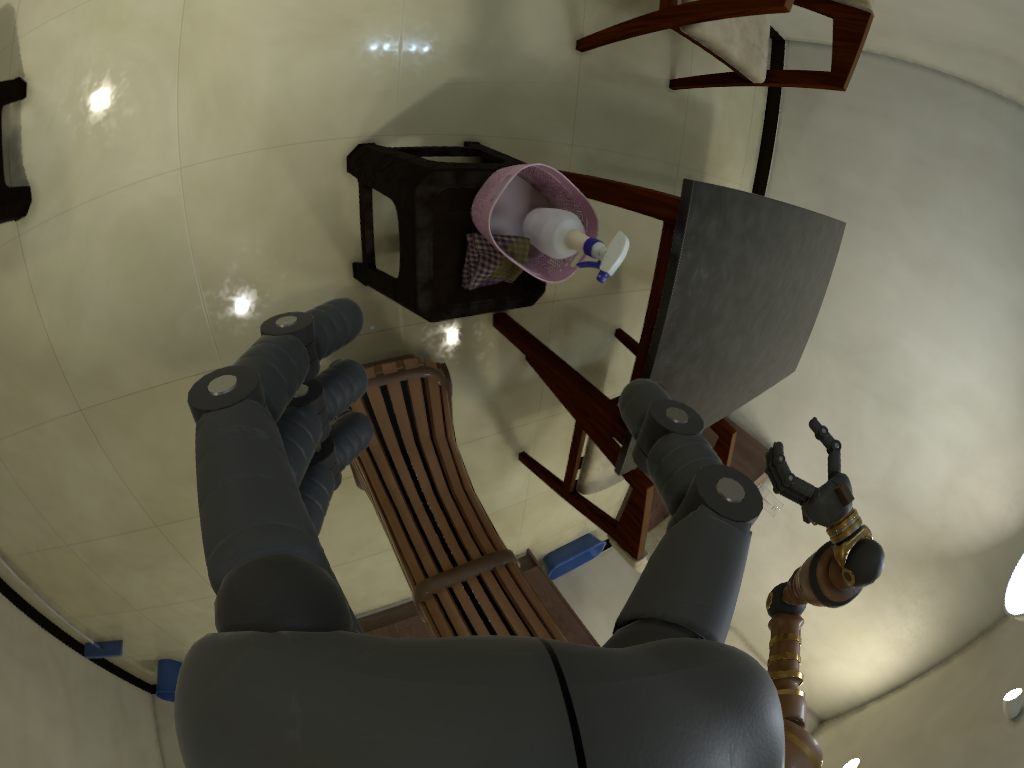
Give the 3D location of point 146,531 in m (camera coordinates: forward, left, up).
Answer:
(1.007, 1.520, -0.614)

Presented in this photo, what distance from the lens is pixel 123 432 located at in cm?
82.1

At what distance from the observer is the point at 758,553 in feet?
7.247

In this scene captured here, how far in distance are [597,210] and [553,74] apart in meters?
0.546

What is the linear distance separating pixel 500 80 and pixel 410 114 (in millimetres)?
300

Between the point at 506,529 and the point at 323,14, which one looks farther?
the point at 506,529

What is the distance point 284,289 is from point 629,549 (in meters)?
1.395

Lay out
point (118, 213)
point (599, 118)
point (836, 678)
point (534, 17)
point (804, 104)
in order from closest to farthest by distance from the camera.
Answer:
point (118, 213) < point (534, 17) < point (599, 118) < point (804, 104) < point (836, 678)

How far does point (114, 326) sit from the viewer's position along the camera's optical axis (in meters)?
0.684

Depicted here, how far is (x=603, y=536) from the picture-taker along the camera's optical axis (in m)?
3.182

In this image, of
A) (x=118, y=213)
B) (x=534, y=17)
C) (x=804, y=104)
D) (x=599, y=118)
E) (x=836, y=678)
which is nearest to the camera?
(x=118, y=213)

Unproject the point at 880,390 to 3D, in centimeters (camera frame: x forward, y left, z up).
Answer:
(135.0, -190.3, -3.4)

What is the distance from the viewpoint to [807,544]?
6.038ft

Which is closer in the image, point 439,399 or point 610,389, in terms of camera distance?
point 439,399

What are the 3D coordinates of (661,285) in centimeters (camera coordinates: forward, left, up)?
(69.1, -28.8, 19.0)

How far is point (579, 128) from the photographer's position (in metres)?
1.118

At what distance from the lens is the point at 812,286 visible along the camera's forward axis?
100.3 cm

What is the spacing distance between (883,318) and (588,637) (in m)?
2.448

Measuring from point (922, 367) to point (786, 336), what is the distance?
1080 millimetres

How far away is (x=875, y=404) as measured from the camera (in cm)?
138.7

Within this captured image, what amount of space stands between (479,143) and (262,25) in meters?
0.729

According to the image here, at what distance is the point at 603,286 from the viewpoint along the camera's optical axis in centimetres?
157.3

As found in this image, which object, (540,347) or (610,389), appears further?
(610,389)
